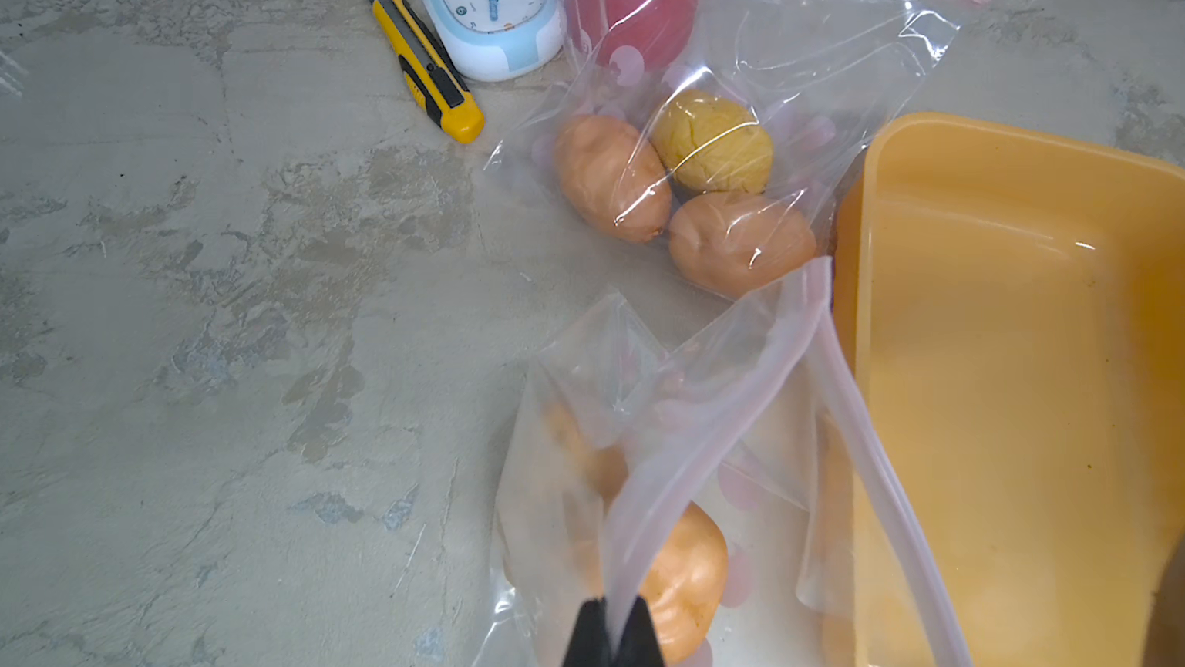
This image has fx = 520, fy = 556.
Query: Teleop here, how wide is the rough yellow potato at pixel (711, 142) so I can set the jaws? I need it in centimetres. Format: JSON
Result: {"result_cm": 7.9}
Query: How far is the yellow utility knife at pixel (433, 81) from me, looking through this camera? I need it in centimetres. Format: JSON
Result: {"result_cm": 37.7}
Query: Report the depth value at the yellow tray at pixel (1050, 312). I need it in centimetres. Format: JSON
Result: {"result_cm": 38.1}
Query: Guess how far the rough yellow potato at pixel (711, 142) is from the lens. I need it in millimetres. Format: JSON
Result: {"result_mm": 323}
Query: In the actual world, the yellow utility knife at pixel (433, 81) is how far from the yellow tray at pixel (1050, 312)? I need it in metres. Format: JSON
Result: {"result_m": 0.481}
